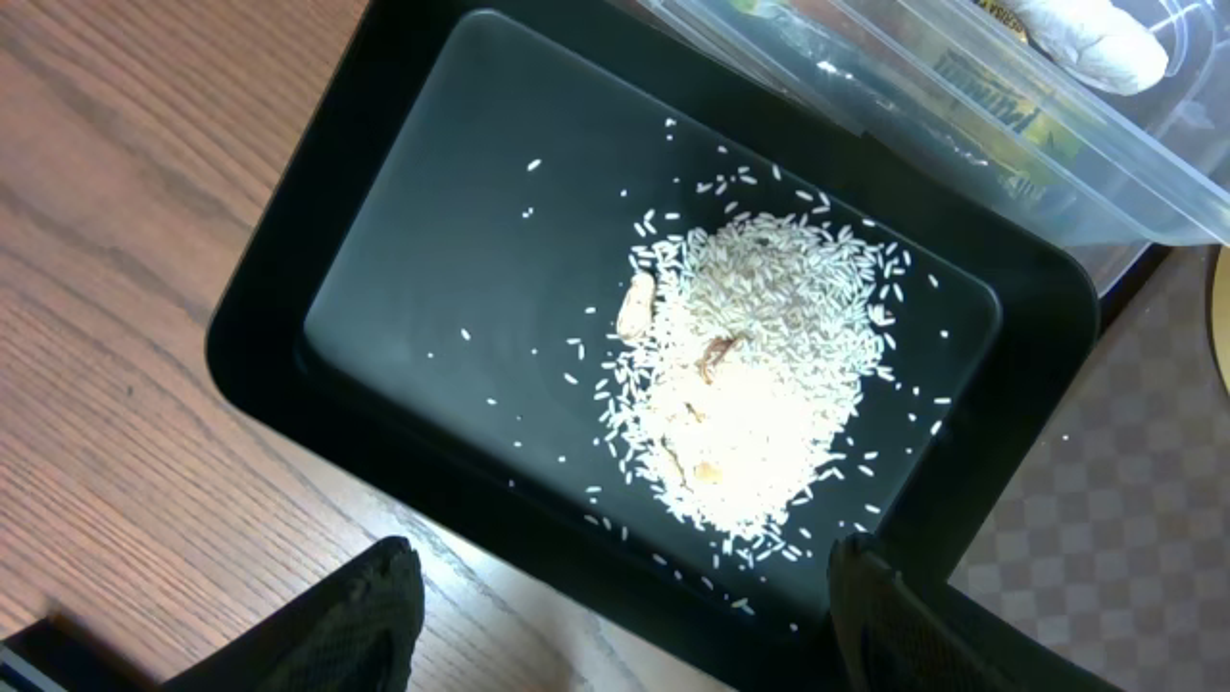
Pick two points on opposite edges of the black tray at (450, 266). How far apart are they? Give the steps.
True size ≈ 27.2 cm
Edges: (307, 135), (983, 517)
Apparent size = √((983 - 307)² + (517 - 135)²) = 776 px
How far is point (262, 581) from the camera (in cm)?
26.9
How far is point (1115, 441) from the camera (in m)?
0.246
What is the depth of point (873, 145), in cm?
21.2
